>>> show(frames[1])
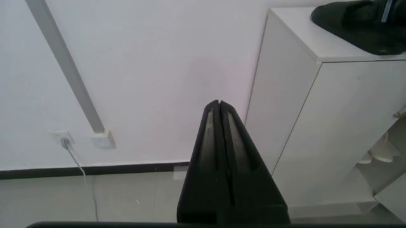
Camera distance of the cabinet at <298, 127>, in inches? Estimated at 16.4 inches.
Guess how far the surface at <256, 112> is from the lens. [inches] Approximately 24.9 inches.
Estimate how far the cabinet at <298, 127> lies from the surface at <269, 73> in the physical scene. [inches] Straight line: 6.7 inches.
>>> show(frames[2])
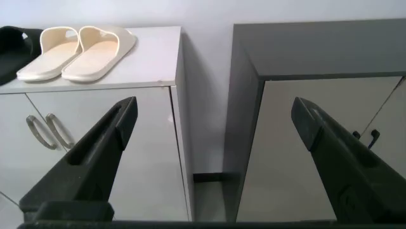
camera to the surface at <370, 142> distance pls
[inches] Approximately 19.5 inches.
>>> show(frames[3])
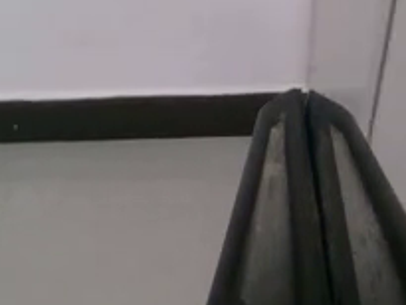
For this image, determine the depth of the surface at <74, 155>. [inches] 32.3 inches from the camera.
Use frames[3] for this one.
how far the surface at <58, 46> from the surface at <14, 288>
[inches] Around 10.8 inches, point to point.
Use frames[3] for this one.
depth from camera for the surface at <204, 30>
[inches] It's 29.3 inches away.
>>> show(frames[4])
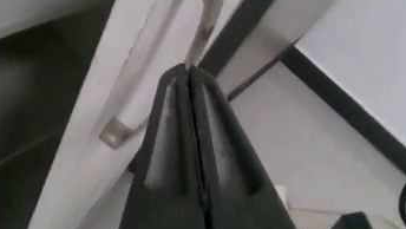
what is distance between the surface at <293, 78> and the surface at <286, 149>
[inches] Around 12.8 inches.
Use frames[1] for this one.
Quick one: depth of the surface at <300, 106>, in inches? Depth: 15.0 inches.
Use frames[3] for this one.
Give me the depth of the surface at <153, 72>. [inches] 30.7 inches from the camera.
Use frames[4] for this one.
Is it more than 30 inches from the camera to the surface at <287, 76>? yes
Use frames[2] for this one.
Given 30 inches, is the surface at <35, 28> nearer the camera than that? yes
